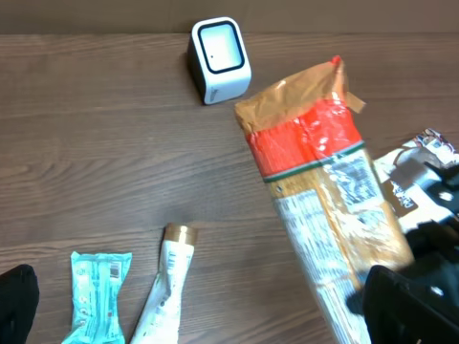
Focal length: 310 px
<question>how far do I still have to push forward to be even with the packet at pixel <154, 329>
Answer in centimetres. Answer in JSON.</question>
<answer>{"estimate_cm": 21.8}</answer>
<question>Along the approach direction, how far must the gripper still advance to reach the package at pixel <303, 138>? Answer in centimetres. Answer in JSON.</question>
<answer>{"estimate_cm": 16.4}</answer>
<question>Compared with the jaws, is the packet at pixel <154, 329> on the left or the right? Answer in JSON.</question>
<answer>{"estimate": "left"}</answer>
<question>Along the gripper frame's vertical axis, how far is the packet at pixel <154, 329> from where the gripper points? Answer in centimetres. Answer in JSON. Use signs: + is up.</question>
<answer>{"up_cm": -31.0}</answer>
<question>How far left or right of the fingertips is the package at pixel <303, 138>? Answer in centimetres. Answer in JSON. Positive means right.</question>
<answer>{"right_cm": 8.6}</answer>
